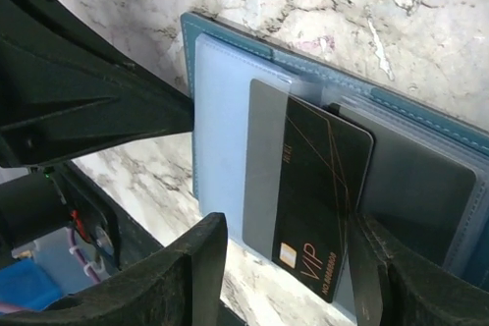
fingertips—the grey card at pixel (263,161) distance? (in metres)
0.04 m.
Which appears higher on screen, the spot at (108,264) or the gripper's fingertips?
The gripper's fingertips.
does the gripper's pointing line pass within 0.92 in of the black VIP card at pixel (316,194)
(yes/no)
Yes.
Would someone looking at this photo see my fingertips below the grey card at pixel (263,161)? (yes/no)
Yes.
